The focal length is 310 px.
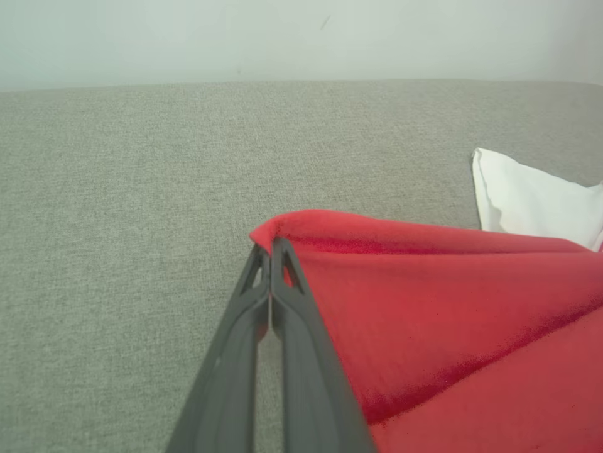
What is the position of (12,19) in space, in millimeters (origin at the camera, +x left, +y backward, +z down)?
(346, -316, -252)

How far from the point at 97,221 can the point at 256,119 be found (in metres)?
0.152

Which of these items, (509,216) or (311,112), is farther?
(311,112)

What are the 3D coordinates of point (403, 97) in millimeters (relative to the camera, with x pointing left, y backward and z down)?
(-104, -324, -132)

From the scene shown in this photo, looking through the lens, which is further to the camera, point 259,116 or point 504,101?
point 504,101

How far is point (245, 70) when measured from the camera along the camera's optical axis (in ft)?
1.490

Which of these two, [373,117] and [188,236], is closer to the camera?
[188,236]

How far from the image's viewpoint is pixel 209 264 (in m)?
0.169

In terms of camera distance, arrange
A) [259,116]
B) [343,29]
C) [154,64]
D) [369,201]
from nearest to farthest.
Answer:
[369,201]
[259,116]
[154,64]
[343,29]

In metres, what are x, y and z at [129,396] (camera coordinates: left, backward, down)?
(0.080, -0.126, 0.079)

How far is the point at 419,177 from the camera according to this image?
24.5cm

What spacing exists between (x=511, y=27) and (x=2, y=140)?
2.298ft

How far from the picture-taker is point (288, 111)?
274 mm

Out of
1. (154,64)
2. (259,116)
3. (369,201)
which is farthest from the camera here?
(154,64)

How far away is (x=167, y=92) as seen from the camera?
0.884 ft

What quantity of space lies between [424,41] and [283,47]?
0.228 metres

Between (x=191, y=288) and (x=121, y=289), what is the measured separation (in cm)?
3.8

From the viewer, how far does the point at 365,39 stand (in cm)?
47.0

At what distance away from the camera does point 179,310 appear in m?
0.152

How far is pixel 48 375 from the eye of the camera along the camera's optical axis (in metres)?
0.124

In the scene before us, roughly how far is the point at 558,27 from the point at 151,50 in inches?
26.23

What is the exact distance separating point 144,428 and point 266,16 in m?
0.470

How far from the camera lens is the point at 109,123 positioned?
22.8cm
